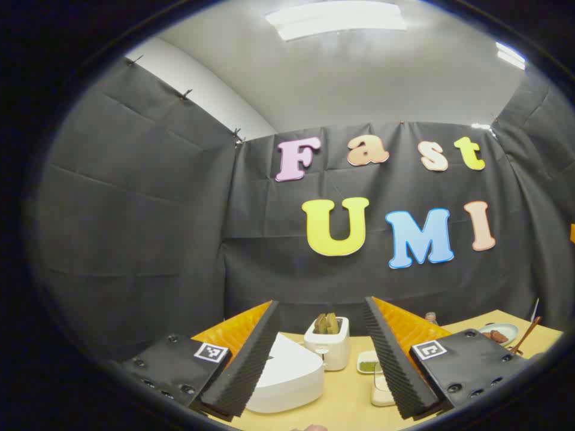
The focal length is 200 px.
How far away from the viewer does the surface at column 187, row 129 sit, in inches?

39.6 inches

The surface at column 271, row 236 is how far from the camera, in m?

1.084 metres

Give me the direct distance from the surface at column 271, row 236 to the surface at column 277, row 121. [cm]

316.6 centimetres

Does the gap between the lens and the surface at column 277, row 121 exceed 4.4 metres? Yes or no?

no

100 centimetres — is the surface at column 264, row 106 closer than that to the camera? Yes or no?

no

